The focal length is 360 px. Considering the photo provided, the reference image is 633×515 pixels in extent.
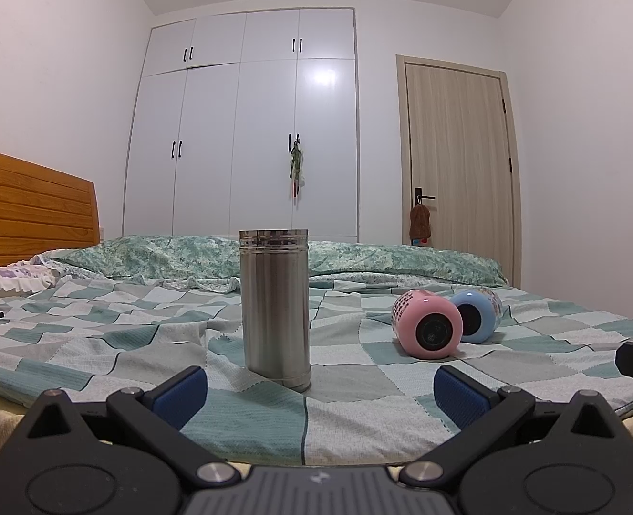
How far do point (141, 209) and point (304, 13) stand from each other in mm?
1960

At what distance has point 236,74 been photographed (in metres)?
2.352

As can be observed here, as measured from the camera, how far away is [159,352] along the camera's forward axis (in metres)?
0.342

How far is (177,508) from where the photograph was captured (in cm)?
4.6

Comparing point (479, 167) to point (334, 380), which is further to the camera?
point (479, 167)

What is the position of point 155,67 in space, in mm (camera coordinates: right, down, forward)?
(-1300, -1552, 2376)

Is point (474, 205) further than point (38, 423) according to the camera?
Yes

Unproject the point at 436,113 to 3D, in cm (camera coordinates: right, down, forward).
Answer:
(85.2, -103.9, 231.1)

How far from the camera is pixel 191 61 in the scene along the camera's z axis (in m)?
2.365

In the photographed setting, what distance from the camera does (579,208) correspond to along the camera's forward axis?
1.645 metres

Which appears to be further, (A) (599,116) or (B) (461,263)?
(A) (599,116)

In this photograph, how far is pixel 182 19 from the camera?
2.374 m

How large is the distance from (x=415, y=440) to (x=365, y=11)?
9.863 ft

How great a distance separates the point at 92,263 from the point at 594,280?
239.4 cm

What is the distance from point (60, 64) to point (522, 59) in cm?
310.1

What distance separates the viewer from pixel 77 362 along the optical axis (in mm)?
303

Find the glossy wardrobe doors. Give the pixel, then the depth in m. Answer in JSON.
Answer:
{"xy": [323, 79], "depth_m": 2.335}

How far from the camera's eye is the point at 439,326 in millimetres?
388
